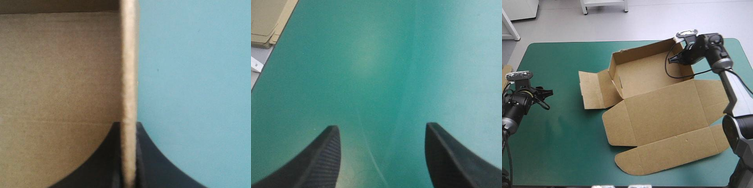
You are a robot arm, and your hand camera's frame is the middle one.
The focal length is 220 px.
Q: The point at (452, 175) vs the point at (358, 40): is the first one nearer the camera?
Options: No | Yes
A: Yes
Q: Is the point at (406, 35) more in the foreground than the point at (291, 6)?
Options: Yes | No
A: Yes
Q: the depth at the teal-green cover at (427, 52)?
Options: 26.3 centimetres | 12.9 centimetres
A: 26.3 centimetres
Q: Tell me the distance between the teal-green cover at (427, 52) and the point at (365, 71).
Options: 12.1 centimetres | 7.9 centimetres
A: 7.9 centimetres
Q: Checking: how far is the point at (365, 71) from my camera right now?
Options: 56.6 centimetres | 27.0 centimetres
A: 27.0 centimetres
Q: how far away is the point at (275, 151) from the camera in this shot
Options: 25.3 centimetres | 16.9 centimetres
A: 25.3 centimetres
